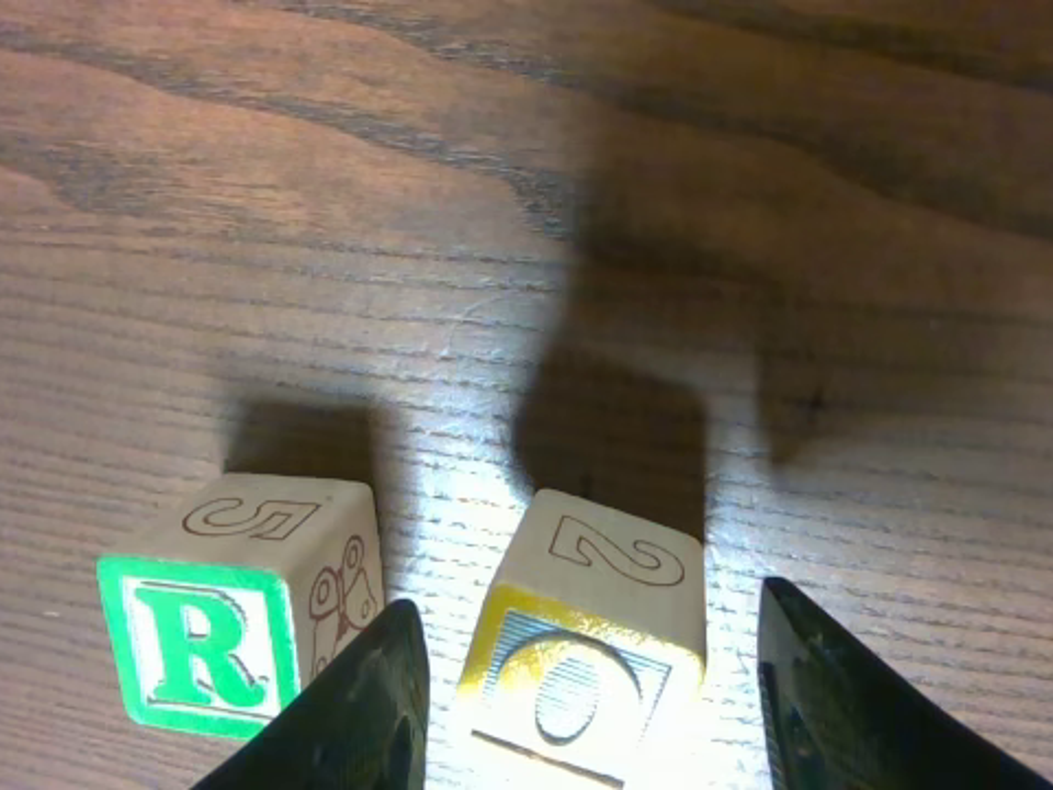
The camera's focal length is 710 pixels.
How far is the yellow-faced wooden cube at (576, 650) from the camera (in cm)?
9.5
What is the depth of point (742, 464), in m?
0.113
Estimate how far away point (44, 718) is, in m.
0.155
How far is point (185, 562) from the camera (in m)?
0.100
